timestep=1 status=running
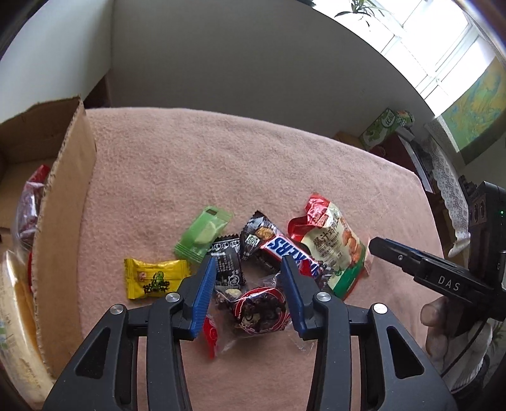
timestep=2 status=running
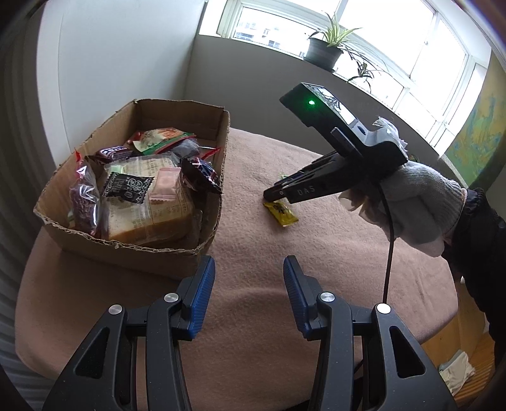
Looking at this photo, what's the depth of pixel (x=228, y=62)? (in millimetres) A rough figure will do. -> ~570 millimetres
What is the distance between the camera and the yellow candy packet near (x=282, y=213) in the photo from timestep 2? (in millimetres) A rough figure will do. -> ~242 millimetres
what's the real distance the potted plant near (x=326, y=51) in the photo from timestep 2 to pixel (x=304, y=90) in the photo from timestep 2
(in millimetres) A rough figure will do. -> ~683 millimetres
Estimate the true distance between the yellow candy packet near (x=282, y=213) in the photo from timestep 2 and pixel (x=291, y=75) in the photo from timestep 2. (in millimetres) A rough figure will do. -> ~644 millimetres
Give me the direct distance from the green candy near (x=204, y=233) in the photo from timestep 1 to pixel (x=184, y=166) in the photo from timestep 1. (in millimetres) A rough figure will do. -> ~65 millimetres
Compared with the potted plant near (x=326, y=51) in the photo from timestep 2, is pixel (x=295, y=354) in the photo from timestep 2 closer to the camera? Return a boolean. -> True
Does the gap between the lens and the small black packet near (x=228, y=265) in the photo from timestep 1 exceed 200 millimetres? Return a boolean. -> False
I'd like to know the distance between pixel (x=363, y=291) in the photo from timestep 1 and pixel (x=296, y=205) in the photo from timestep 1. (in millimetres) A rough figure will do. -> ~120 millimetres
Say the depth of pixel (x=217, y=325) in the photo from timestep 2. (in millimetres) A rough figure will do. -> ~141 millimetres
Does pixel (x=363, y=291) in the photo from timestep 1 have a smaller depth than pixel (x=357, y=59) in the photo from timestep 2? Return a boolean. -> True
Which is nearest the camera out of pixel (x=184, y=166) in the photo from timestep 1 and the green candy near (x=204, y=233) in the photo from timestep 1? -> The green candy near (x=204, y=233) in the photo from timestep 1
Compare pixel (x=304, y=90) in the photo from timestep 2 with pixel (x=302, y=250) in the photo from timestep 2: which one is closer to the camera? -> Pixel (x=304, y=90) in the photo from timestep 2
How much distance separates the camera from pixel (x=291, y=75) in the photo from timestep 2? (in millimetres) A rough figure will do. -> ~602 millimetres
